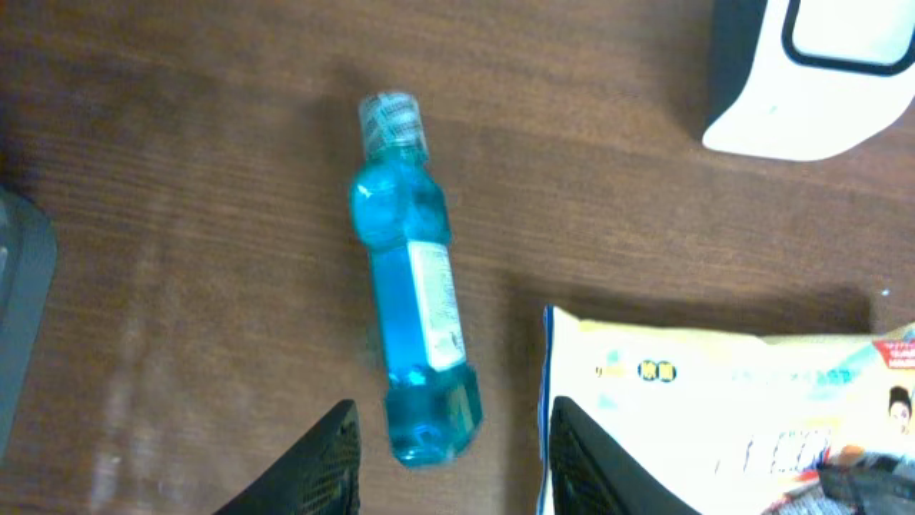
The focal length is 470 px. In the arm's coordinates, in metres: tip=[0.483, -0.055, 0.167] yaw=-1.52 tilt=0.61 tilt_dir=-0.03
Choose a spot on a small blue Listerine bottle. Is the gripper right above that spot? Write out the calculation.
Small blue Listerine bottle: pixel (433, 408)
Going straight down, the gripper lands at: (440, 373)
Error right in the picture ≈ -0.002 m
Error up in the picture ≈ -0.015 m
Picture right, in the arm's axes = (cos(yaw), sin(yaw)) = (cos(-1.52), sin(-1.52)) = (0.051, -0.999)
Picture up, in the arm's axes = (-sin(yaw), cos(yaw)) = (0.999, 0.051)
Move = error right · picture right + error up · picture up = -0.002 · (0.051, -0.999) + (-0.015) · (0.999, 0.051) = (-0.015, 0.001) m
Goal = tip + move = (0.483, -0.055) + (-0.015, 0.001) = (0.468, -0.054) m
Distance to move = √((-0.015)² + 0.001²) = 0.015 m
Lined up (within 0.02 m)? 0.015 < 0.02, so yes
